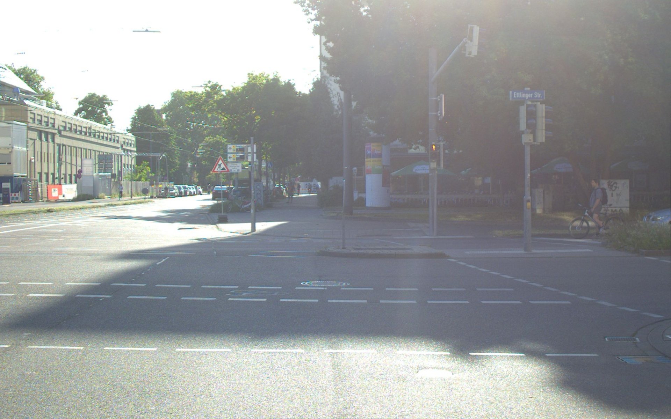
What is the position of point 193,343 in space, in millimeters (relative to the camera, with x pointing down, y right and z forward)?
(1377, -1408, 12043)

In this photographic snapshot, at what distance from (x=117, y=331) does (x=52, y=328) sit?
2.36 ft

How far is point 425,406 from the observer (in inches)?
345

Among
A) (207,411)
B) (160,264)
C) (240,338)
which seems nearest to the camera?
(207,411)

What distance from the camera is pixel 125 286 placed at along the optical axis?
1799cm

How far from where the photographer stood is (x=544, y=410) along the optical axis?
874 centimetres

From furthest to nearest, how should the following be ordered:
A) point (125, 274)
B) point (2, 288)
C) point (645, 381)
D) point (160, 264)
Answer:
1. point (160, 264)
2. point (125, 274)
3. point (2, 288)
4. point (645, 381)

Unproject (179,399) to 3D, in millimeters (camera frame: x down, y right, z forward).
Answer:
(1431, -1136, 8868)

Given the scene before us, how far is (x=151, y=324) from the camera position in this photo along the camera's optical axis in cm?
1351

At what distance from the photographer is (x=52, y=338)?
12.2 meters

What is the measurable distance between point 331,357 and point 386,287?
24.3 feet

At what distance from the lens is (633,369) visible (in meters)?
10.7

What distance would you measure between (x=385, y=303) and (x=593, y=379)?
20.6 feet

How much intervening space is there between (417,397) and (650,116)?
36292 mm

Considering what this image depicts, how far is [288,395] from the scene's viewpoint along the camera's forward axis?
913 centimetres

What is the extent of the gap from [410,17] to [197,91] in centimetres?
3279

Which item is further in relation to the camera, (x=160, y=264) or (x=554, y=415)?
(x=160, y=264)

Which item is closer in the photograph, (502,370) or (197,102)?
(502,370)

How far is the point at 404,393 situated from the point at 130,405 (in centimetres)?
214

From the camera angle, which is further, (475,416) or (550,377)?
(550,377)

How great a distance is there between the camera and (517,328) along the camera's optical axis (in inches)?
542

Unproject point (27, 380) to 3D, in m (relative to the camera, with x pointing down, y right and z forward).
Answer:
(1.39, -2.45, 9.57)

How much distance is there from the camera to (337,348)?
39.0 ft
